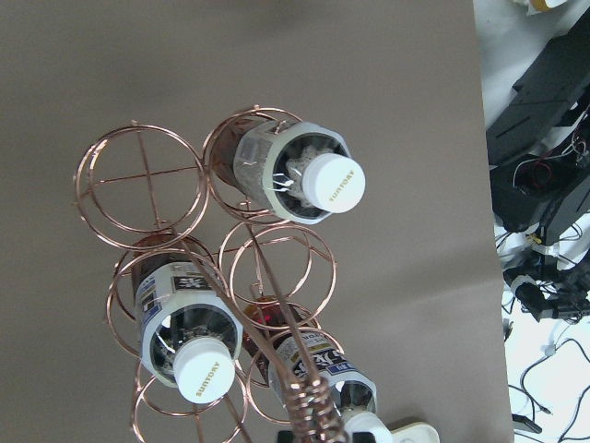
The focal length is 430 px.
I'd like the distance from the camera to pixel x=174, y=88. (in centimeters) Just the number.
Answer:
51.4
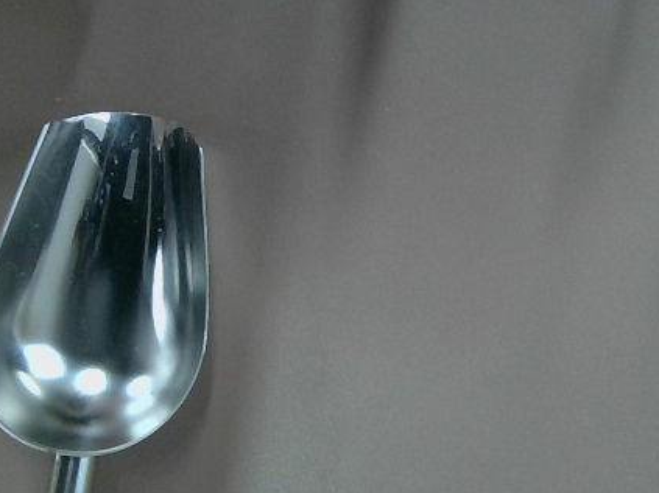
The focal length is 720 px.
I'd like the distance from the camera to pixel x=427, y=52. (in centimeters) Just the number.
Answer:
33.1
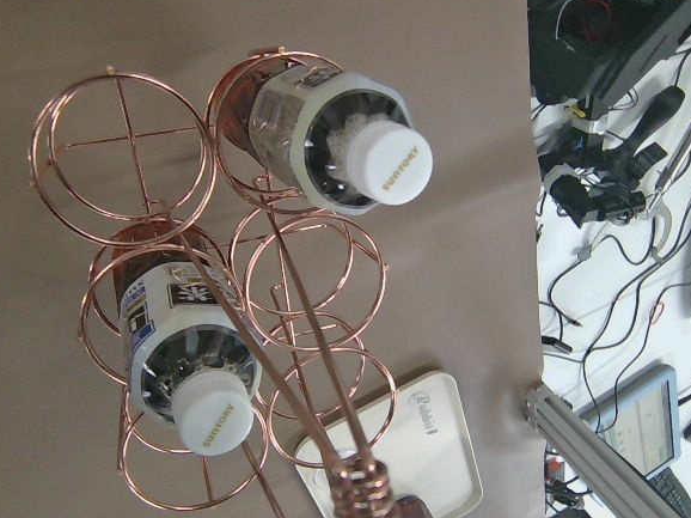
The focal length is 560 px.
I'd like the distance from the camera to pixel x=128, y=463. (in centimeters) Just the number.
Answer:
57.5
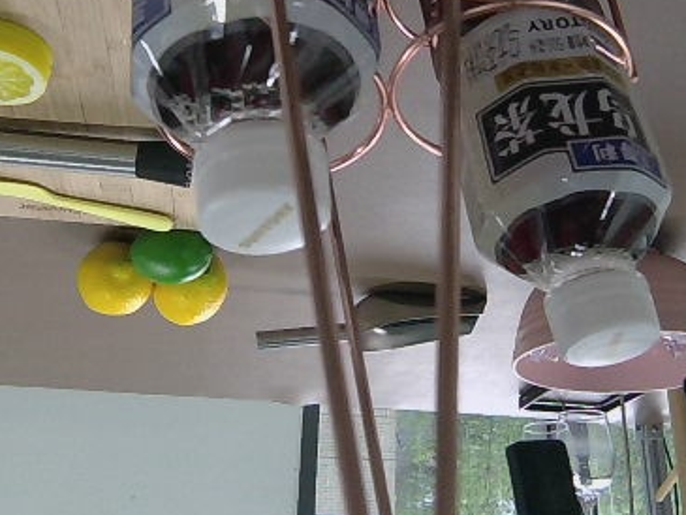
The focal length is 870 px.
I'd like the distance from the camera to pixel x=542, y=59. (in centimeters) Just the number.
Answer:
28.8
